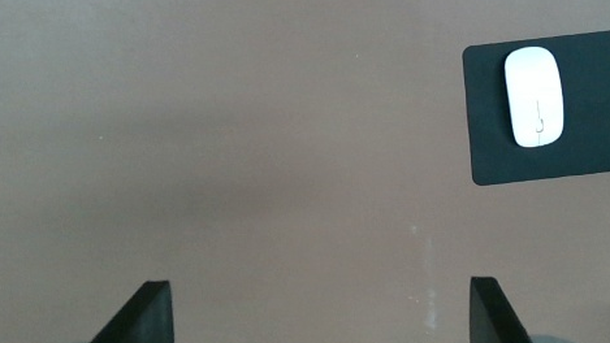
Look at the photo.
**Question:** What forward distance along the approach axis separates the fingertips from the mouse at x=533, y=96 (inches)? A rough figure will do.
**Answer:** 15 inches

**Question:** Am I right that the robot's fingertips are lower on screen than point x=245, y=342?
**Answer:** No

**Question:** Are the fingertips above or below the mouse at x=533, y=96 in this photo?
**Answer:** Below

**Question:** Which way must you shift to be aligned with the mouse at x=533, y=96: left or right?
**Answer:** Right

